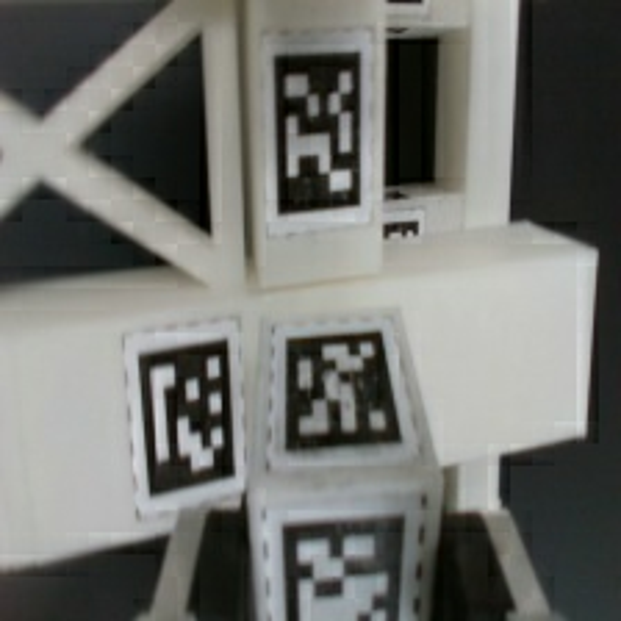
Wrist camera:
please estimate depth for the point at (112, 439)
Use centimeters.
10.1 cm
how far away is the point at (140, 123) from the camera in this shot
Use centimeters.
18.2 cm
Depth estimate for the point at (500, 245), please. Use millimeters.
123 mm
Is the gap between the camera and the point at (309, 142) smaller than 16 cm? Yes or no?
yes
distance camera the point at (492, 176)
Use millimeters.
181 mm
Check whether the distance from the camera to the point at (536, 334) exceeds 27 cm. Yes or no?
no
